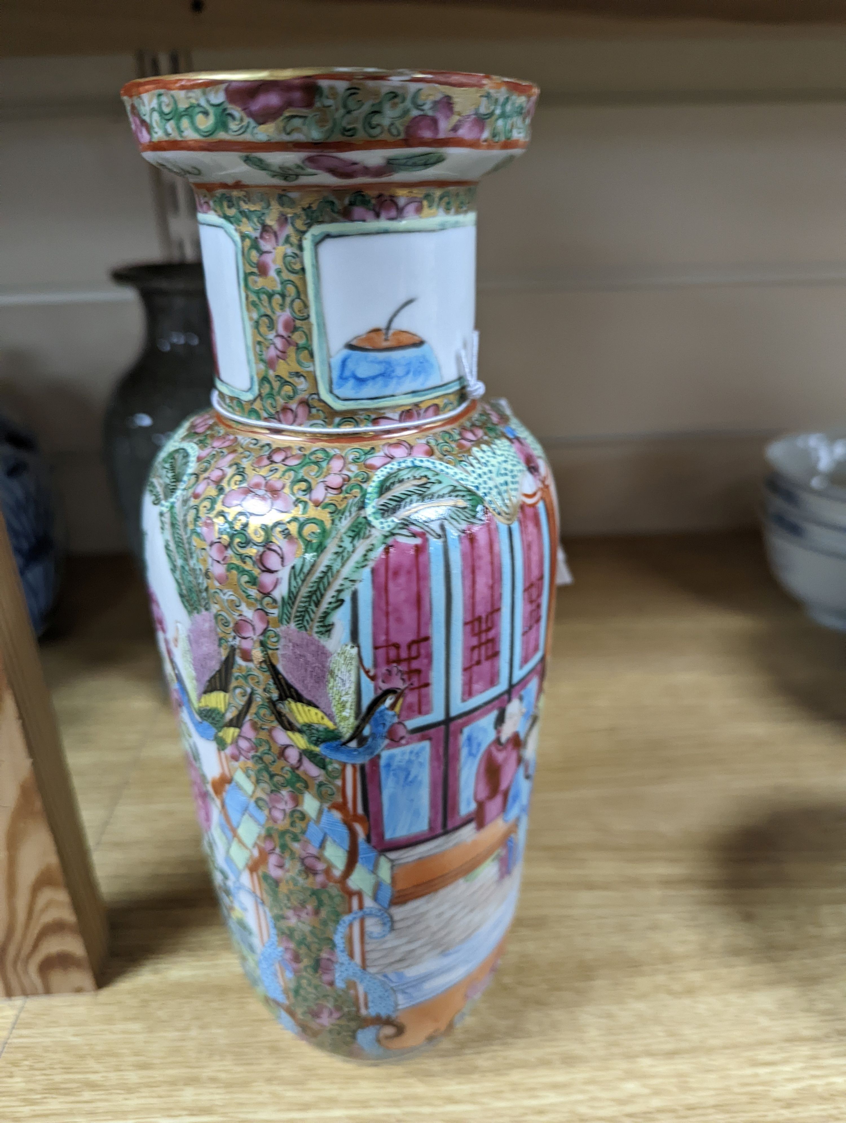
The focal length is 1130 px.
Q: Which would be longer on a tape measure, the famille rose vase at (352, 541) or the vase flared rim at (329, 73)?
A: the famille rose vase
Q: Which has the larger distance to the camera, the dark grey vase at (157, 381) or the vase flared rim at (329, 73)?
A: the dark grey vase
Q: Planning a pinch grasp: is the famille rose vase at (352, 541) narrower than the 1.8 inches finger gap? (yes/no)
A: no
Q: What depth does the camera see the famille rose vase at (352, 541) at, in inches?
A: about 11.2 inches
